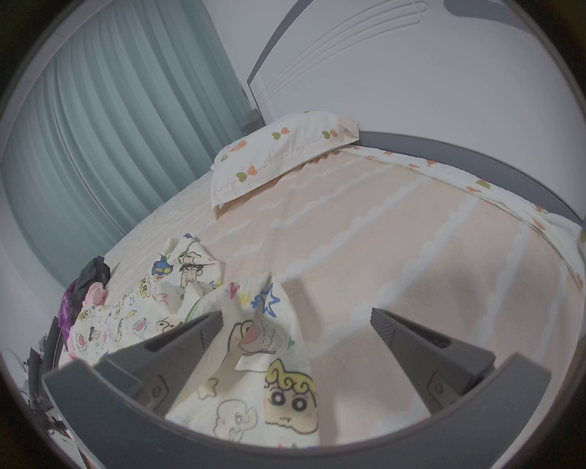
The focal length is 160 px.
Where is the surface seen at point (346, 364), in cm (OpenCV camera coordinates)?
(3.7, 8.8, 8.5)

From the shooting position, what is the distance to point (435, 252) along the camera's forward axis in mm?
112

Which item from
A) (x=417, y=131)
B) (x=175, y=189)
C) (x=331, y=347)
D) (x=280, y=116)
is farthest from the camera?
(x=175, y=189)

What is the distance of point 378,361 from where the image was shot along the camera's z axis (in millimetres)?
79

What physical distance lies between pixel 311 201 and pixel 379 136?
0.27 meters

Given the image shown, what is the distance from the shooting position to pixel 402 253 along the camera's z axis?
0.13 meters

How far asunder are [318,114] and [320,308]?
441mm

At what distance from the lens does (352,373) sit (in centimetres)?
7.9

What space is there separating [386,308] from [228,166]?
362 millimetres

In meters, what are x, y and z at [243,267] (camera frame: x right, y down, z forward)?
(-0.060, 0.040, 0.188)

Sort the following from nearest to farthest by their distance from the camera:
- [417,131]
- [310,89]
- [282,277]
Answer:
[282,277]
[417,131]
[310,89]

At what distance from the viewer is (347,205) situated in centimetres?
20.2

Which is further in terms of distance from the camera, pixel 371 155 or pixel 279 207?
pixel 371 155

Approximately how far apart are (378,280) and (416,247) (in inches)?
2.02

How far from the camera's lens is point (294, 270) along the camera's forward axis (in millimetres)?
160

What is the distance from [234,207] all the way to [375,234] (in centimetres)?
27.0

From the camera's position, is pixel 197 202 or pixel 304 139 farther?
pixel 197 202

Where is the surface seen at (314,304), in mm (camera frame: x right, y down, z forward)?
(19, 59, 126)

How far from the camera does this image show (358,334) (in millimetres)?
97

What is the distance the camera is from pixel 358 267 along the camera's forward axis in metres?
0.14

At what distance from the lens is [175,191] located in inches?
46.56

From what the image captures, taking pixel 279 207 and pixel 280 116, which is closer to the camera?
pixel 279 207

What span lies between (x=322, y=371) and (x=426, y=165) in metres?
0.32
